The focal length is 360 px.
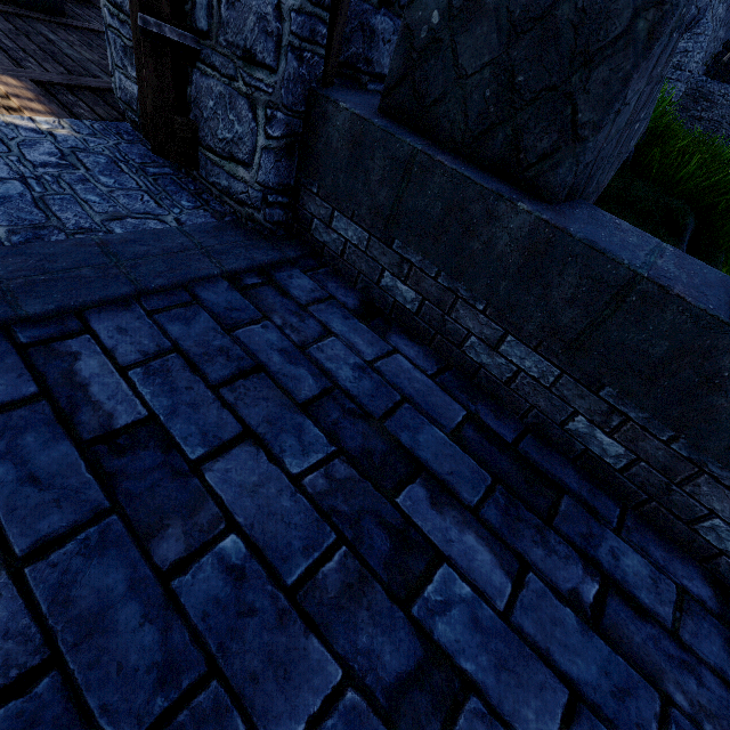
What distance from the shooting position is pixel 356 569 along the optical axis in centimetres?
142

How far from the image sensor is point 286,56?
86.4 inches

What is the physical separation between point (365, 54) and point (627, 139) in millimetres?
1978

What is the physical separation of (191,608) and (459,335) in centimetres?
194

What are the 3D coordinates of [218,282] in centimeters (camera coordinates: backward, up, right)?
(-237, 54, -95)

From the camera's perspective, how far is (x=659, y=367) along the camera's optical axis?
172cm

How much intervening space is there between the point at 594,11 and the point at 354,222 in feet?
5.16

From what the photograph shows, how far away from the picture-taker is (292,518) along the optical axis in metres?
1.47

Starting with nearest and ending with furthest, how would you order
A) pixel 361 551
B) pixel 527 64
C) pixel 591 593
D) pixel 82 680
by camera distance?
pixel 82 680 → pixel 361 551 → pixel 591 593 → pixel 527 64

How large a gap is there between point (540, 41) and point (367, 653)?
2751mm

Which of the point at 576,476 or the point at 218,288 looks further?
the point at 218,288

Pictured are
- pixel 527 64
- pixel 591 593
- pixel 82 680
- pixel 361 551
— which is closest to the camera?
pixel 82 680

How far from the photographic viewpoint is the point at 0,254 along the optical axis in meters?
1.94

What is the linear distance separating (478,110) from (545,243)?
900 millimetres

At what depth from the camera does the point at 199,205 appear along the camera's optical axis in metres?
2.93

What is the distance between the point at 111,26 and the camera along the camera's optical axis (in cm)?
312

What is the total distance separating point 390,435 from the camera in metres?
1.94

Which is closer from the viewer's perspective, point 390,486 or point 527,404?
point 390,486

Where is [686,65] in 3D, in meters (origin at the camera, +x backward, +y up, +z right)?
(-18.09, 14.84, 15.92)

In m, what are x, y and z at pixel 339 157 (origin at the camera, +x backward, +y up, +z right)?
(-2.47, 1.40, -0.17)

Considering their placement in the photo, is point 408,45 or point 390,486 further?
point 408,45

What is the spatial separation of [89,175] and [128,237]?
3.04 ft

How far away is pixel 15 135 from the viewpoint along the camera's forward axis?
286cm
